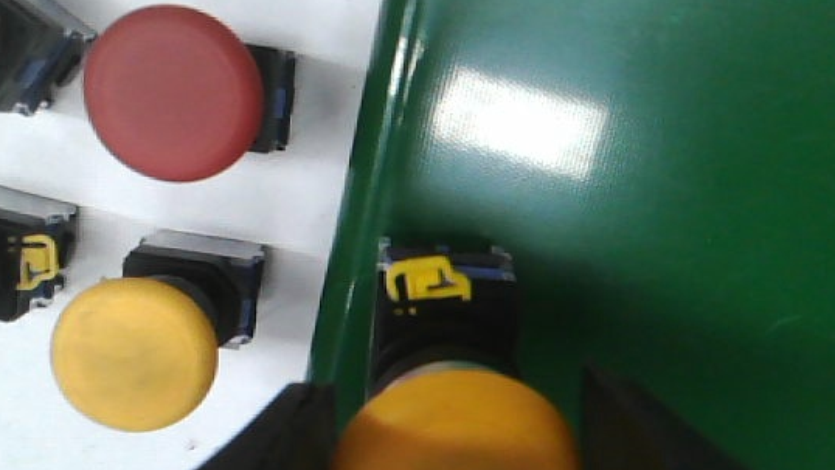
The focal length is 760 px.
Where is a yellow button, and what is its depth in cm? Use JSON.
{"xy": [132, 343], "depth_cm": 17.9}
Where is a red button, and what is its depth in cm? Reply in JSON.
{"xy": [173, 82], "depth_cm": 16.7}
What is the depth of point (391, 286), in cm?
15.1
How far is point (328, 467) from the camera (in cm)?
11.8
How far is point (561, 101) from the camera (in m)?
0.180
